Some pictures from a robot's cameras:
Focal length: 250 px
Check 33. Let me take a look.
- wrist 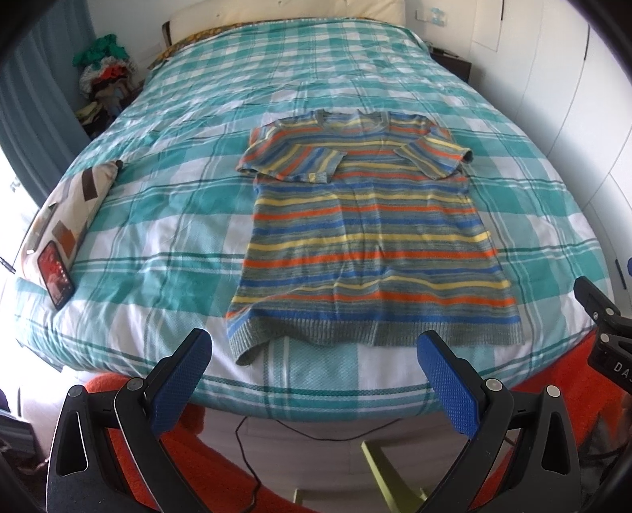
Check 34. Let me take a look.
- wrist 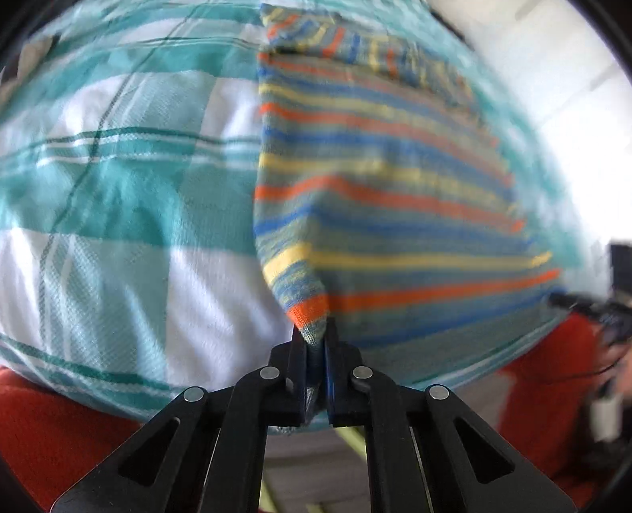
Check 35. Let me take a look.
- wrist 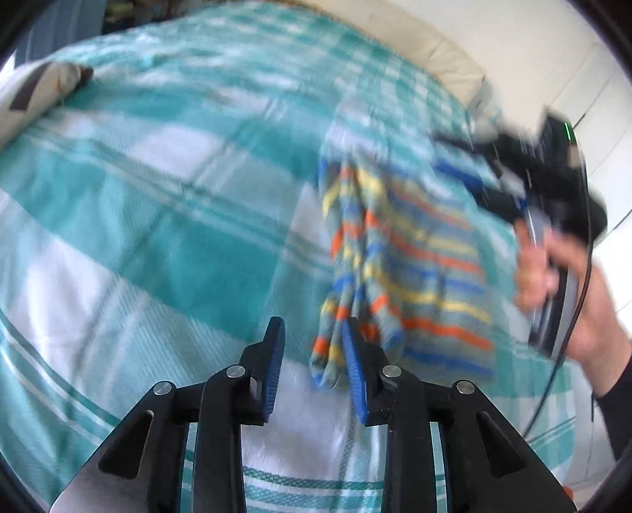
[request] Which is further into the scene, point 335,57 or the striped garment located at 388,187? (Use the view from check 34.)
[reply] Point 335,57.
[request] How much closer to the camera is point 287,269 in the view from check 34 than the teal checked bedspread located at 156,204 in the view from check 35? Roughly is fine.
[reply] 3 cm.
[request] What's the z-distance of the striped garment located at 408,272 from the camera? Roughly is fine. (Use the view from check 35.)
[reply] 23 cm.
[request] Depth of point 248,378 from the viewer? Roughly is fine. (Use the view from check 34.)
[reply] 7 cm.
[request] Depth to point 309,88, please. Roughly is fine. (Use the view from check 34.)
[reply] 20 cm.
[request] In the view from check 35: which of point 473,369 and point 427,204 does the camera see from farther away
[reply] Point 427,204.
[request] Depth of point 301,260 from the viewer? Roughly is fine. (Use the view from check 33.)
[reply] 31 cm.
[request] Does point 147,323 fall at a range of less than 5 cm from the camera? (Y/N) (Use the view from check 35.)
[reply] N.
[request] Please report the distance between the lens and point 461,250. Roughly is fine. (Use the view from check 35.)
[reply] 29 cm.
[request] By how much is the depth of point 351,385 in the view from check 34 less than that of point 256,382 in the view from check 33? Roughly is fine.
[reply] 16 cm.
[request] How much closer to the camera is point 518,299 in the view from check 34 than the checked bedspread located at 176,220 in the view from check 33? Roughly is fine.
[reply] 15 cm.
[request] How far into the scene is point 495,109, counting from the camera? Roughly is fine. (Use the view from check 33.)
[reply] 56 cm.
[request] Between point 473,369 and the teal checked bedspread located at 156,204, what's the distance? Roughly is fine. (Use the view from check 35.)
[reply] 32 cm.
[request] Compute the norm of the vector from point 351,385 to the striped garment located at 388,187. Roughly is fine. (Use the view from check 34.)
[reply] 15 cm.
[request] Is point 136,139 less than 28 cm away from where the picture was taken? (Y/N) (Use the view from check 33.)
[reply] N.
